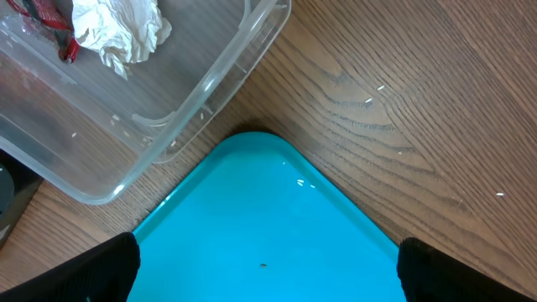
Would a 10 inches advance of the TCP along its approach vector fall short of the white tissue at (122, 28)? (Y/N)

N

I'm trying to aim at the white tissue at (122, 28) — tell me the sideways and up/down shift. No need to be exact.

Move 4 inches left and 3 inches up to align with the white tissue at (122, 28).

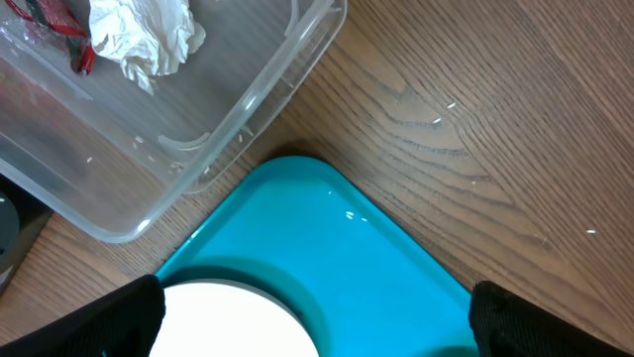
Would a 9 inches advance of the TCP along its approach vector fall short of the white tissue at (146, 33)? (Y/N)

N

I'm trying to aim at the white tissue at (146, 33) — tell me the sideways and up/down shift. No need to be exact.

Move 4 inches left and 3 inches up to align with the white tissue at (146, 33).

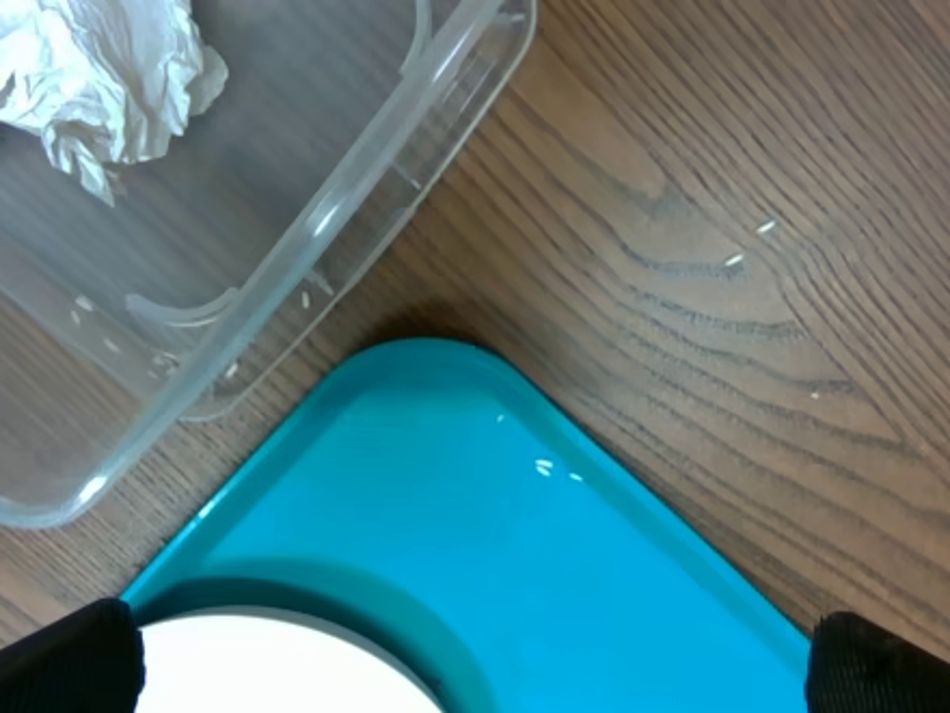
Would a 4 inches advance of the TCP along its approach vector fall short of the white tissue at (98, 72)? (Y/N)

Y

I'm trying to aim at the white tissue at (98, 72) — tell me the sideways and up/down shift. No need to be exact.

Move 4 inches left and 3 inches up to align with the white tissue at (98, 72).

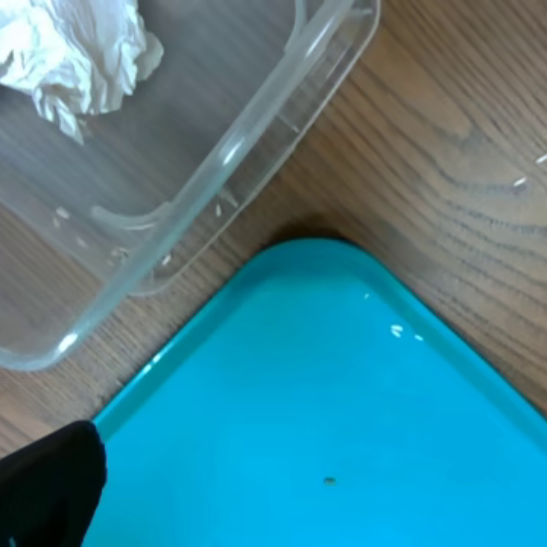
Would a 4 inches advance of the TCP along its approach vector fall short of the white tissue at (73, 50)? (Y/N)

Y

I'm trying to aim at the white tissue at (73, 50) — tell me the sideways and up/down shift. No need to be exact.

Move 4 inches left and 3 inches up to align with the white tissue at (73, 50).

